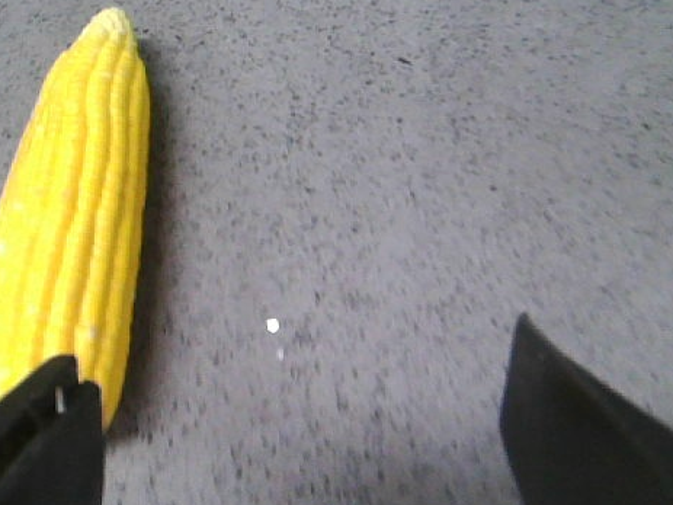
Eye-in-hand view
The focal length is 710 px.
* **forward gap from the gripper tips along the gripper's pointing direction to the corn at (x=53, y=293):** 9.6 centimetres.
* **side shift to align with the corn at (x=53, y=293):** 7.4 centimetres to the left.
